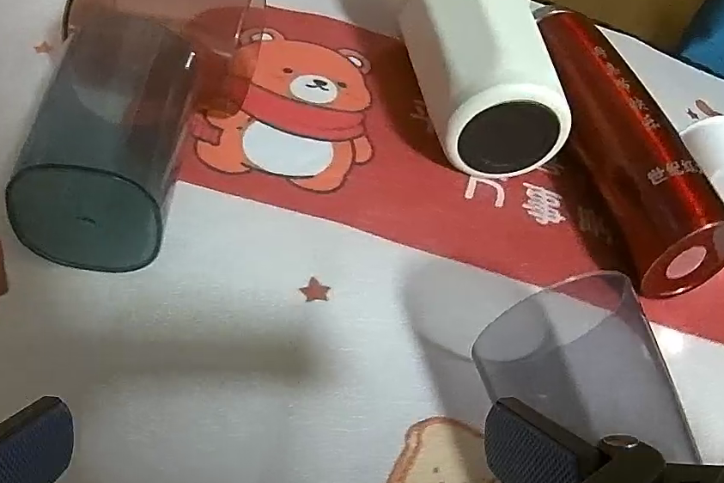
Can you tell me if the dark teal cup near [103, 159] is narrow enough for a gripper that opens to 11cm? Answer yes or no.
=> yes
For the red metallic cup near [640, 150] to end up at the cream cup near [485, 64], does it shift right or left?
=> left
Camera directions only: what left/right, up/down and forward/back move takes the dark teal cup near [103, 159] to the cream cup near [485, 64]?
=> 16.2cm right, 5.8cm up, 7.0cm forward
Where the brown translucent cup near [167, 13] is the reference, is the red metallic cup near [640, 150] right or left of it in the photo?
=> right
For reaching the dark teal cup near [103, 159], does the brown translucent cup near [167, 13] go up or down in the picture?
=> down
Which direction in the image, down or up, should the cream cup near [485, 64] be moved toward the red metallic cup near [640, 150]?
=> down
